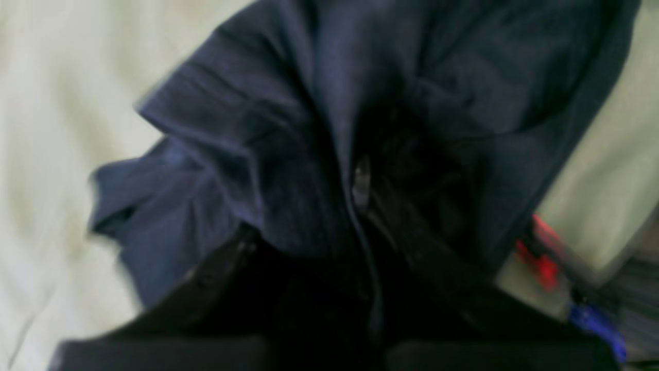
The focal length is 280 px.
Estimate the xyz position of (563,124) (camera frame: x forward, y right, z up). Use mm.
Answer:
(133, 110, 30)

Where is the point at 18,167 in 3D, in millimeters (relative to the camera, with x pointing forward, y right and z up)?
(206, -238, 16)

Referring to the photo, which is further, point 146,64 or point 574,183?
point 146,64

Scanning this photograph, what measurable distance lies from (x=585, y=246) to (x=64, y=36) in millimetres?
369

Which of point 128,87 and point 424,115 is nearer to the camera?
point 424,115

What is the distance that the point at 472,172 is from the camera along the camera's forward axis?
0.134 metres

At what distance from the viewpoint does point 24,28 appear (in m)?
0.217

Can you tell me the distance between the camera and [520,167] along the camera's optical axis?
0.432ft

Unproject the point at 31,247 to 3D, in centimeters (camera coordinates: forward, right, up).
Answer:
(19.8, -22.0, -4.3)

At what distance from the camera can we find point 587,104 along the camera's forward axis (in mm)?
134

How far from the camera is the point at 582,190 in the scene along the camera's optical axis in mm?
140

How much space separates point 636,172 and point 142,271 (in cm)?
27.0

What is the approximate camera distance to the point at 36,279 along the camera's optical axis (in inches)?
7.67

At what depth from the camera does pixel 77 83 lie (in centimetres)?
20.2

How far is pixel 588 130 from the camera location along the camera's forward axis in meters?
0.136

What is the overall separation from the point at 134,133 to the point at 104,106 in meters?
0.034

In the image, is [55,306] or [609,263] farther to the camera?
[55,306]

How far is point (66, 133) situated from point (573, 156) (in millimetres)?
319

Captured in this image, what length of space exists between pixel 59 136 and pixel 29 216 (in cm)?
6.2

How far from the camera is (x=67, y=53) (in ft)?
0.681

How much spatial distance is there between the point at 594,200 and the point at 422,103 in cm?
10.1
